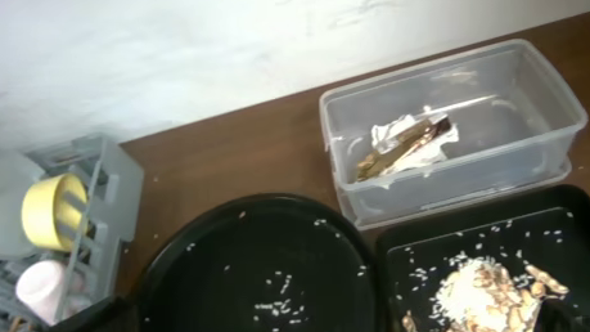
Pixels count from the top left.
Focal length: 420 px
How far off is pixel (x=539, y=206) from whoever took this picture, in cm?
51.6 cm
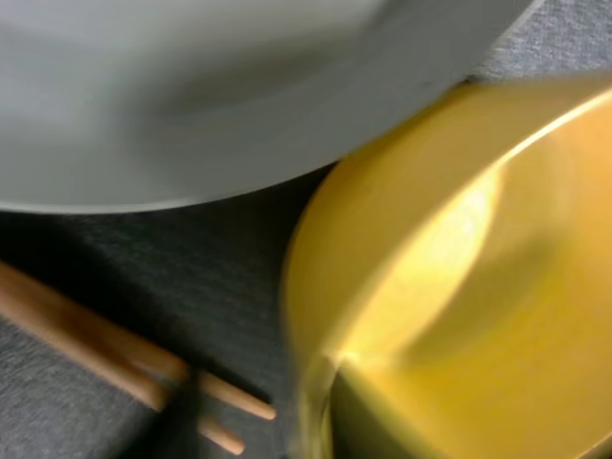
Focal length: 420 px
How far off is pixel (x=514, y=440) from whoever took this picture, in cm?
12.7 cm
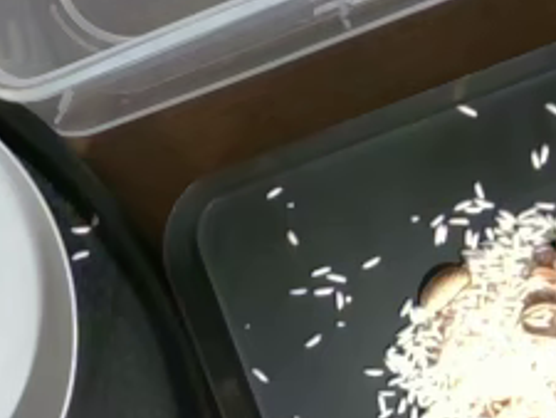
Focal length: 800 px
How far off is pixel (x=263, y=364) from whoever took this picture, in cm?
29.5 cm
